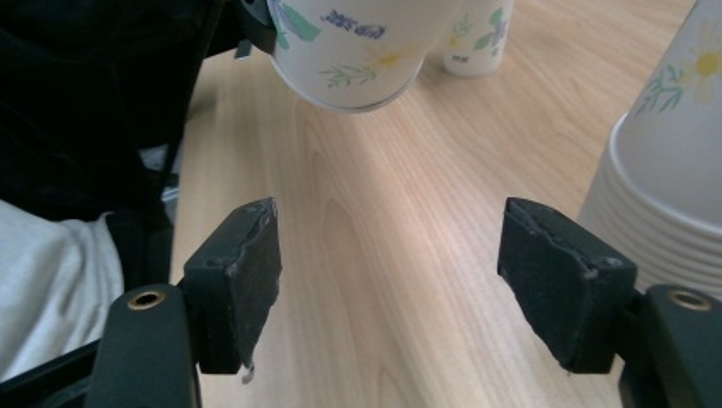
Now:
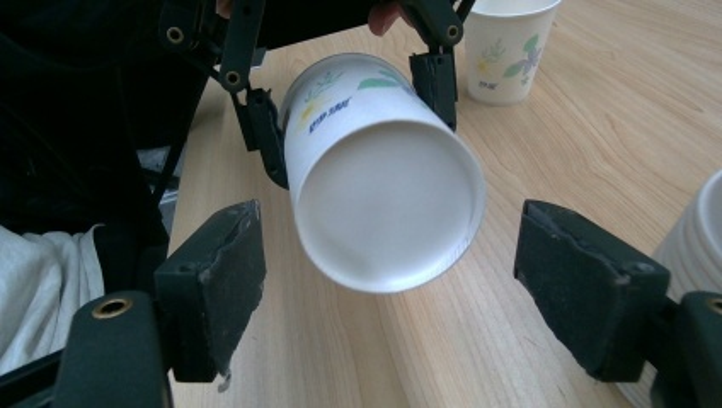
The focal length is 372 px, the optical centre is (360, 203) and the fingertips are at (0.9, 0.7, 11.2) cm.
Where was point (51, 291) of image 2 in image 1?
[74, 267]
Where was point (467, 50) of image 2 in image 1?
[439, 26]
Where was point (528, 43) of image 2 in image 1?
[494, 16]
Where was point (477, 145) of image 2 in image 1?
[452, 115]
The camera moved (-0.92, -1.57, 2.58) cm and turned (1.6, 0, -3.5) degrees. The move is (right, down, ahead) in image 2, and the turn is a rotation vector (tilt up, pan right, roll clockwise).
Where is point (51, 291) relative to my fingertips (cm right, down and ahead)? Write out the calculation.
In image 1: (74, 267)
Lens distortion: small
Without the rotation = (74, 267) rotated by (-1.6, 0, 3.5) degrees = (69, 260)
Parallax in y = 260 - 291 = -31 px
Pixels from centre = 260 - 203 = 57 px
Depth = (focal length × move down - pixels from centre × move ahead) / parallax = (372 × (-1.57) - 57 × 2.58) / (-31) = (-584.04 - 147.06) / (-31) = -731.1 / (-31) = 23.6 cm
Right of the camera ≈ -19.8 cm
Down from the camera ≈ 5.7 cm
Offset = (right, down, depth) - fingertips = (-19.8, 5.7, 23.6) - (0.9, 0.7, 11.2) = (-20.7, 5.0, 12.4) cm
Between the fingers? no
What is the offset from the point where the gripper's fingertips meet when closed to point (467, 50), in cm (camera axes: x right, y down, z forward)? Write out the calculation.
In image 1: (439, 26)
Lens distortion: small
Without the rotation = (439, 26) rotated by (-1.6, 0, 3.5) degrees = (448, 44)
Parallax in x = 448 - 467 = -19 px
Pixels from centre = 448 - 360 = 88 px
Depth = (focal length × move right - pixels from centre × move ahead) / parallax = (372 × (-0.92) - 88 × 2.58) / (-19) = (-342.24 - 227.04) / (-19) = -569.28 / (-19) = 30.0 cm
Right of the camera ≈ 8.7 cm
Down from the camera ≈ -12.5 cm
Offset = (right, down, depth) - fingertips = (8.7, -12.5, 30.0) - (0.9, 0.7, 11.2) = (7.8, -13.2, 18.8) cm
Between the fingers? no
